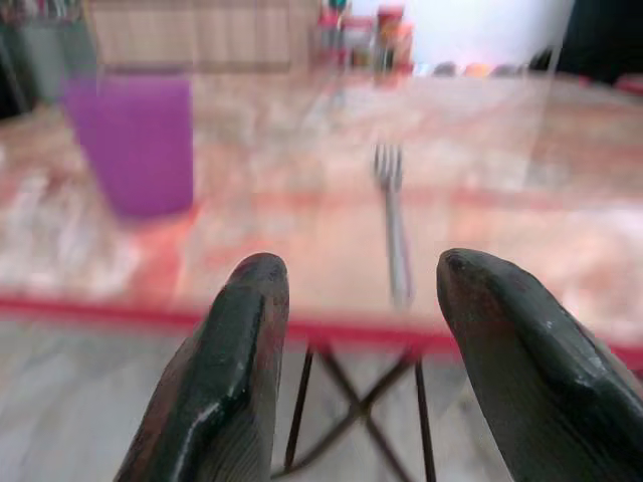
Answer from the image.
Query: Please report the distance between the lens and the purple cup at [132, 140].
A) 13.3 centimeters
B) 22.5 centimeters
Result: B
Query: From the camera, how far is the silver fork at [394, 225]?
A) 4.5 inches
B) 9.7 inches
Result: B
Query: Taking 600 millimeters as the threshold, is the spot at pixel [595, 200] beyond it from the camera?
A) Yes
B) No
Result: B
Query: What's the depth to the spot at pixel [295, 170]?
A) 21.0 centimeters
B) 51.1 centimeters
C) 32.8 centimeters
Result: C
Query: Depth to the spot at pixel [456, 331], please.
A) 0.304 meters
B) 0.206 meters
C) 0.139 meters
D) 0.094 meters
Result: D
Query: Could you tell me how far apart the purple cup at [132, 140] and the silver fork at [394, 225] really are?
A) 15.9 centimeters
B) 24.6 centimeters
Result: A
